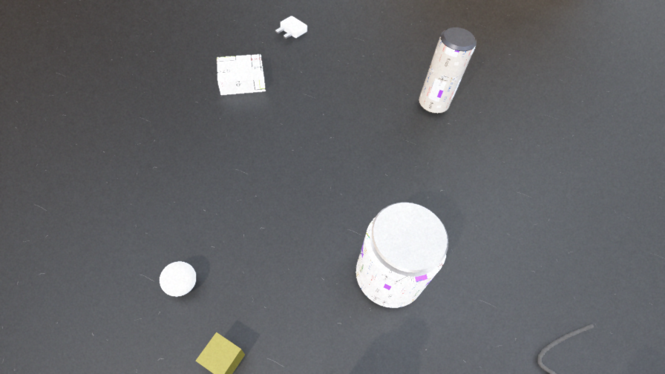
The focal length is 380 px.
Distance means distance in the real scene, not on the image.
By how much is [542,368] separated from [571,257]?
162 millimetres

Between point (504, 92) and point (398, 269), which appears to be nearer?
point (398, 269)

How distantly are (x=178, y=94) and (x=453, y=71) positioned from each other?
0.45 m

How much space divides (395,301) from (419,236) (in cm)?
9.6

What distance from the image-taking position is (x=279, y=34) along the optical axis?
74.9cm

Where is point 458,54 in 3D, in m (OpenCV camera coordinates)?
(0.181, -0.191, 0.551)

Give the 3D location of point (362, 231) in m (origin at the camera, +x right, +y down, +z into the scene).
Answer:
(0.041, 0.060, 0.524)

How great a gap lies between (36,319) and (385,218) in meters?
0.41

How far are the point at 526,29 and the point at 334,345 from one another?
75.5 cm

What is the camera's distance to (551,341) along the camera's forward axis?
456mm

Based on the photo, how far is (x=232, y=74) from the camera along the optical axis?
637mm

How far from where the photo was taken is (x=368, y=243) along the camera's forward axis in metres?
0.41

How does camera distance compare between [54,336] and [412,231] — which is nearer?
[412,231]

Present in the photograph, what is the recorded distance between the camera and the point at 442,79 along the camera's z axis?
59.2 centimetres

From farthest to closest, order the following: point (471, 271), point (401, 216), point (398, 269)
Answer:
1. point (471, 271)
2. point (401, 216)
3. point (398, 269)

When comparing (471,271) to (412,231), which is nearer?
(412,231)

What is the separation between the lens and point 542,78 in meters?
0.72

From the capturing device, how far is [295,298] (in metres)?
0.47

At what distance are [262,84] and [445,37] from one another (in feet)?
0.98

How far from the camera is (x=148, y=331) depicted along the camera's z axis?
1.433 feet

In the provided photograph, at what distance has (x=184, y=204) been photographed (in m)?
0.53

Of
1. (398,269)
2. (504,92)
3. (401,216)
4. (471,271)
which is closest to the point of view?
(398,269)

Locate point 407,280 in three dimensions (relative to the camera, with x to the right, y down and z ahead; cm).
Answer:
(7.6, 9.5, 38.8)
